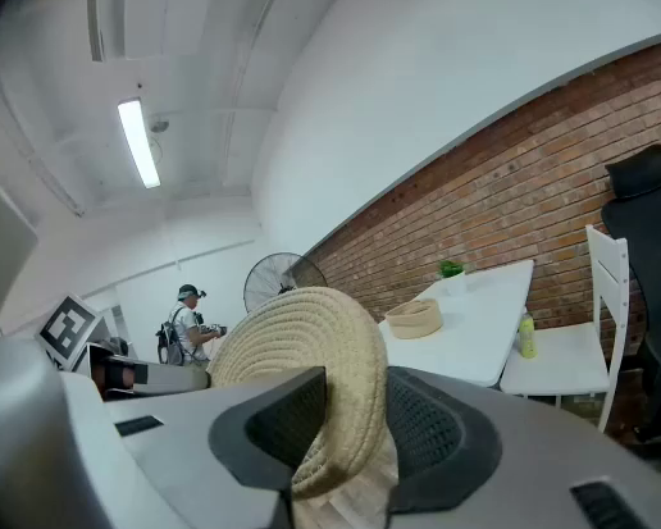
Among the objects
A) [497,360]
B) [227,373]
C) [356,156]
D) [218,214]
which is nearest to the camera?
[227,373]

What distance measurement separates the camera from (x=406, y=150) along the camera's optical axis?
95.8cm

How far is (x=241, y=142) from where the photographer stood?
2.37 meters

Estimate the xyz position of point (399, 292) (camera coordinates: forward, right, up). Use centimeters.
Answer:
(146.3, 54.2, -22.3)

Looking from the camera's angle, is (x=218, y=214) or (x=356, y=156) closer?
(x=356, y=156)

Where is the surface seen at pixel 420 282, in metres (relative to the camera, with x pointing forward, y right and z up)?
(1.270, 0.635, -0.123)

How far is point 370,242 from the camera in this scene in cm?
157.8

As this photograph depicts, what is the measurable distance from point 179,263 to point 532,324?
3669 mm

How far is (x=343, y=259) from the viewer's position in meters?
1.95

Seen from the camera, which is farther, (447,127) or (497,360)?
(447,127)

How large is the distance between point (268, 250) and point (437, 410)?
136.01 inches

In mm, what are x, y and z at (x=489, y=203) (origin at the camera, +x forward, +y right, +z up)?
(780, 801, 331)

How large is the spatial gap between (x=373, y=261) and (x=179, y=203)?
10.747 ft

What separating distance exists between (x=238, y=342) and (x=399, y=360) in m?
0.46

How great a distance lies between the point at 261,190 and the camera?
115.96 inches

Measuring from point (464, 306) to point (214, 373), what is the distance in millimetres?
756

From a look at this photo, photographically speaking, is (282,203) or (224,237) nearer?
(282,203)

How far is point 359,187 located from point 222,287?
249.0 centimetres

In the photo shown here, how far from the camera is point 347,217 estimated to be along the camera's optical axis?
1525mm

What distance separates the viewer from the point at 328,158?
1515mm

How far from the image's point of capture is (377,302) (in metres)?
1.71

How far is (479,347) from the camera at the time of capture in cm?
35.3

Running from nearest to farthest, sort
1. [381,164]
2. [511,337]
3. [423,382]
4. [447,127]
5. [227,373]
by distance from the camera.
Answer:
[423,382]
[227,373]
[511,337]
[447,127]
[381,164]
